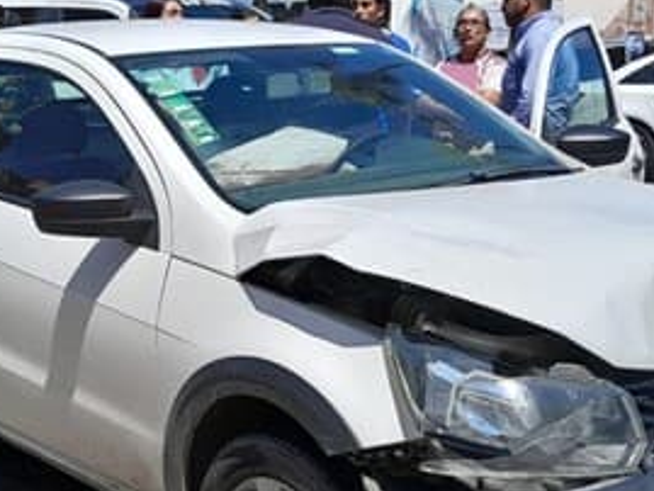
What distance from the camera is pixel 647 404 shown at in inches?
107

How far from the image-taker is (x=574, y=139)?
4658 mm

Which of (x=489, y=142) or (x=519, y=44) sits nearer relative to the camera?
(x=489, y=142)

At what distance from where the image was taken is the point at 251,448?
9.84 feet

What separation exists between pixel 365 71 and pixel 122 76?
2.85 ft

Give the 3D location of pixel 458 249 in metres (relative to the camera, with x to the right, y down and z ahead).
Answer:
(0.29, 0.01, 2.89)

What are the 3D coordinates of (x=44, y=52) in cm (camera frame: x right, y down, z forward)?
(-88, -61, 403)

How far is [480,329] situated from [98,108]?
4.90ft

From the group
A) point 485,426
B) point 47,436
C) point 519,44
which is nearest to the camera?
point 485,426

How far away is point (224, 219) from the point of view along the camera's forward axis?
10.6 ft

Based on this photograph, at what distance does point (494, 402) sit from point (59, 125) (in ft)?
6.17

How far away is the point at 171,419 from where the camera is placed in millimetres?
3256

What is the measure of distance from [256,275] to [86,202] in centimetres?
50

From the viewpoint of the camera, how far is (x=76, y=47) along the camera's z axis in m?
3.94

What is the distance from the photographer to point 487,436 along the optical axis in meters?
2.62

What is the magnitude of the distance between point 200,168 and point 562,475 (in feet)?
4.37

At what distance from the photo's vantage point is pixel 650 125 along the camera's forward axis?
45.3 ft

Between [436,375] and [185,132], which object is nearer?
[436,375]

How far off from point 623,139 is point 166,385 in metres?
2.28

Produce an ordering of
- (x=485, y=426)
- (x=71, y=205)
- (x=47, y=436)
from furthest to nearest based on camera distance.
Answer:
(x=47, y=436) > (x=71, y=205) > (x=485, y=426)

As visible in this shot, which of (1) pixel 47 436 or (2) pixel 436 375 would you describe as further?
(1) pixel 47 436

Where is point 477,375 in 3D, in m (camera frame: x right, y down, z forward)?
(0.31, 0.27, 2.67)

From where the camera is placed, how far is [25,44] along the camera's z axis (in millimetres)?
4142
